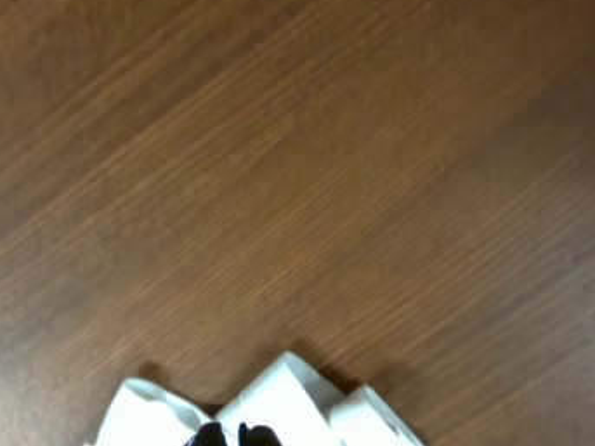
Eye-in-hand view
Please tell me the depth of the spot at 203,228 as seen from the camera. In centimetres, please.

around 22.7cm

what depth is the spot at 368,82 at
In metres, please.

around 0.225m

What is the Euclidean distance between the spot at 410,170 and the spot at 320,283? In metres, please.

around 0.057m

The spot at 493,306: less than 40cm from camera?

yes

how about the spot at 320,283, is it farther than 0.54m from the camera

no

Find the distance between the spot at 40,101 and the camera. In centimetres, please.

around 22.3cm

